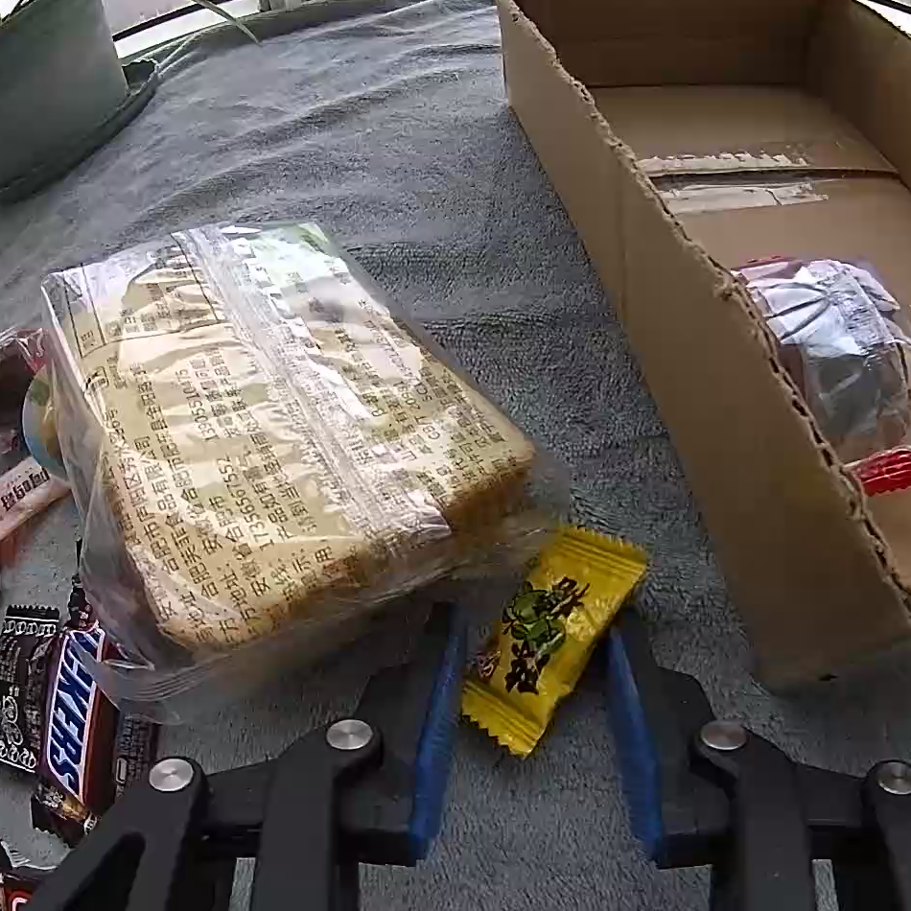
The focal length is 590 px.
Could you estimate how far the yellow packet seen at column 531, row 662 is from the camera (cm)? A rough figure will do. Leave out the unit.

11

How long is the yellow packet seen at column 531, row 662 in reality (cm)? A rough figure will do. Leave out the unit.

5

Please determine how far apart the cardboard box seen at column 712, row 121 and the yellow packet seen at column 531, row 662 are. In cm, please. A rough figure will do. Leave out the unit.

22

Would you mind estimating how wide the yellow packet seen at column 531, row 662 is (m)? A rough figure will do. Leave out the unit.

0.02

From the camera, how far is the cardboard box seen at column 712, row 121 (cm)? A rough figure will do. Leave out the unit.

21

